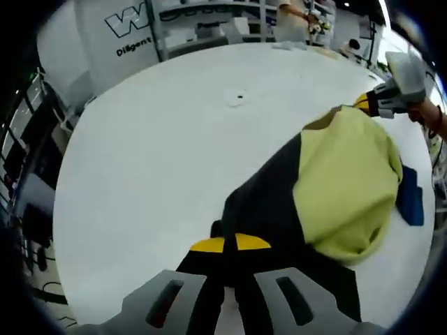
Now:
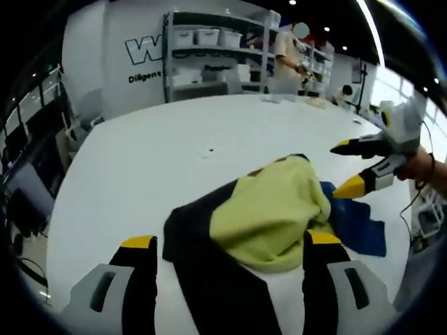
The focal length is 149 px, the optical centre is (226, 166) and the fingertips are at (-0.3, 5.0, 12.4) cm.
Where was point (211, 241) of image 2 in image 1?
[303, 238]
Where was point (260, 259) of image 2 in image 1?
[351, 250]
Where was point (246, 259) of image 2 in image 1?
[336, 253]
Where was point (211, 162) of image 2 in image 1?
[243, 111]
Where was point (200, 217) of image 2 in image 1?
[267, 203]
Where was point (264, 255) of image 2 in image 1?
[358, 243]
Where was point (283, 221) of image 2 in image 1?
[388, 196]
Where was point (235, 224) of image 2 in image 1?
[336, 207]
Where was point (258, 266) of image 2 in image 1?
[347, 259]
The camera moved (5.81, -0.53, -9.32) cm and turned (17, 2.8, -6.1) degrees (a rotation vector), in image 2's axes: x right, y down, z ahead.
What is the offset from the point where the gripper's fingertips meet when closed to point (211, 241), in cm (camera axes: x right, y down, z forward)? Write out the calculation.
Same point in image 1: (303, 238)
Lens distortion: too large to triangulate
Depth ~ 15.8 cm
Right of the camera ~ -1.8 cm
Down from the camera ~ 8.8 cm
Offset = (right, down, depth) - fingertips = (-1.8, 8.8, 15.8) - (-0.3, 5.0, 12.4) = (-1.5, 3.8, 3.4) cm
Between the fingers? no
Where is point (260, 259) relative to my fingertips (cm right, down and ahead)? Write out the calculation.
Same point in image 1: (351, 250)
Lens distortion: too large to triangulate
Depth ~ 15.2 cm
Right of the camera ~ 4.1 cm
Down from the camera ~ 11.2 cm
Offset = (right, down, depth) - fingertips = (4.1, 11.2, 15.2) - (-0.3, 5.0, 12.4) = (4.4, 6.2, 2.8) cm
Between the fingers? no
